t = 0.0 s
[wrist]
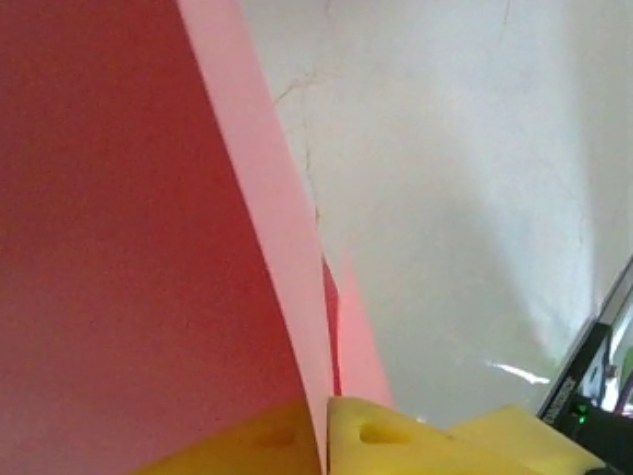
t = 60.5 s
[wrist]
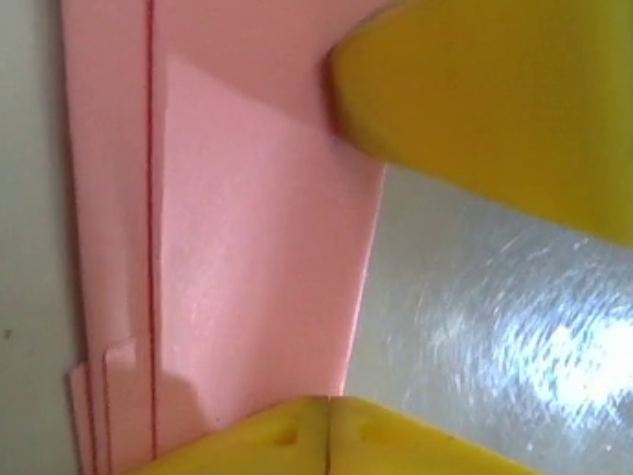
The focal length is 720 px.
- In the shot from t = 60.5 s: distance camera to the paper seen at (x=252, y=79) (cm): 8.2
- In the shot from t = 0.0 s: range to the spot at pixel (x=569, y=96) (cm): 34.8
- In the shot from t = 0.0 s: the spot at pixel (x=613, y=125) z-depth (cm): 43.6
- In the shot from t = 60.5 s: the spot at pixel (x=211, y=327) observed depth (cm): 8.4
